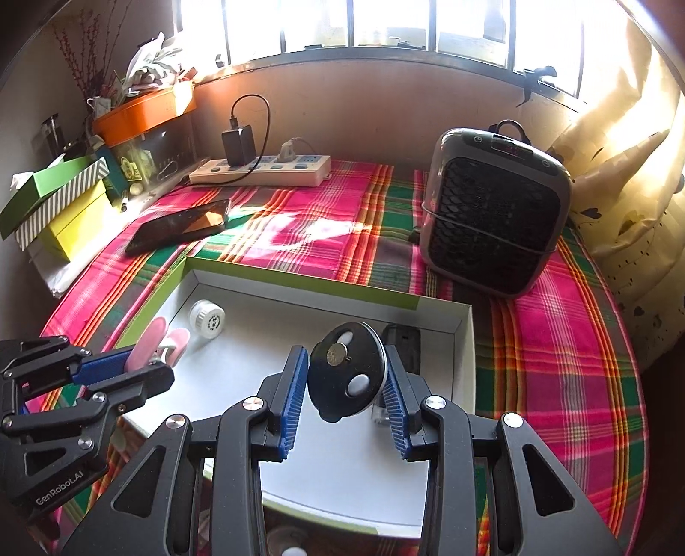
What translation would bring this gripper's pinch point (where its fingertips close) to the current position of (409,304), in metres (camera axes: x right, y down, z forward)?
(0.047, -0.024, 0.049)

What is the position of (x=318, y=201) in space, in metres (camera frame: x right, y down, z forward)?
(-0.029, -0.113, 0.334)

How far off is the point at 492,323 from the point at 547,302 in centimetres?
8.4

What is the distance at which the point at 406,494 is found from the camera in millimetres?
114

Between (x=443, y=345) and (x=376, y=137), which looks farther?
(x=376, y=137)

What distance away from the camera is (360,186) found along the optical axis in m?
0.363

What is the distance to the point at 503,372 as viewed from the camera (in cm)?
16.4

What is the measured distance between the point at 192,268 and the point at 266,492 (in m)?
0.195

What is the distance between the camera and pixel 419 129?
0.385 m

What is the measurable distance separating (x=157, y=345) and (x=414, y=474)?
0.528 feet

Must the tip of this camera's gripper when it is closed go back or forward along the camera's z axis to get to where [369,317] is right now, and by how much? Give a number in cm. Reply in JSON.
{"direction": "forward", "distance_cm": 6.9}

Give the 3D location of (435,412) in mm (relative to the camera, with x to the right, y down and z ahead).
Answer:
(30, 39, 72)

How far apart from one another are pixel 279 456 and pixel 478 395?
0.483ft

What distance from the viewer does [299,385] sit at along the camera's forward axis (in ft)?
0.318

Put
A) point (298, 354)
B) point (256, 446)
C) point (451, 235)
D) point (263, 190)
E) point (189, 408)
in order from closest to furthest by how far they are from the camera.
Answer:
point (256, 446), point (298, 354), point (189, 408), point (451, 235), point (263, 190)

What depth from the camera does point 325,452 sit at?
0.442ft

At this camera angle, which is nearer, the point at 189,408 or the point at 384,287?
the point at 189,408

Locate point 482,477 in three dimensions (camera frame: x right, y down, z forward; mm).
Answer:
(88, 119, 114)

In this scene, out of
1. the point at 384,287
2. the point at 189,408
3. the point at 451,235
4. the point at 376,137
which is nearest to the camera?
the point at 189,408

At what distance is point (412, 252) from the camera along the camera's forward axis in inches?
10.03

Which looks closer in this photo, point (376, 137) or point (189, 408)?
point (189, 408)

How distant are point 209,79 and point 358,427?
0.692 meters

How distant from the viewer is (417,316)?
184mm

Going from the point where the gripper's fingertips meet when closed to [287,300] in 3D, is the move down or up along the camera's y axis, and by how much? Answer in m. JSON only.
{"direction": "up", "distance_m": 0.025}

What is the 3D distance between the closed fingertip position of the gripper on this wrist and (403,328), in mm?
59

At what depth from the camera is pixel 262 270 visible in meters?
0.194

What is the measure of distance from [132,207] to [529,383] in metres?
0.656
